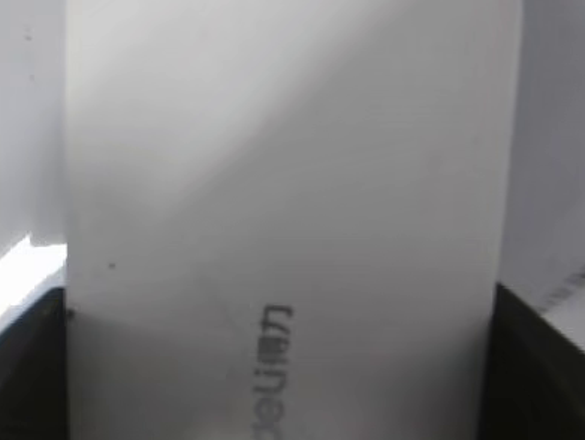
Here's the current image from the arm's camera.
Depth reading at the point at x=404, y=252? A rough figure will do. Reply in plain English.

The point at x=404, y=252 lies at roughly 100 millimeters from the camera.

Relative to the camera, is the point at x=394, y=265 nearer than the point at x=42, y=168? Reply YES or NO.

YES

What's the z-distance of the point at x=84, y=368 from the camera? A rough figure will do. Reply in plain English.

The point at x=84, y=368 lies at roughly 108 millimeters from the camera.

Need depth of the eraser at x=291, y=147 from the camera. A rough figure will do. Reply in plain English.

The depth of the eraser at x=291, y=147 is 97 millimeters.

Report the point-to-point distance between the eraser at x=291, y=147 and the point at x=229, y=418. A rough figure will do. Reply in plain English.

Taking depth into account, the eraser at x=291, y=147 and the point at x=229, y=418 are 39 millimeters apart.

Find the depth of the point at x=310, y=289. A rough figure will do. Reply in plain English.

As far as I can tell, the point at x=310, y=289 is 101 millimeters from the camera.

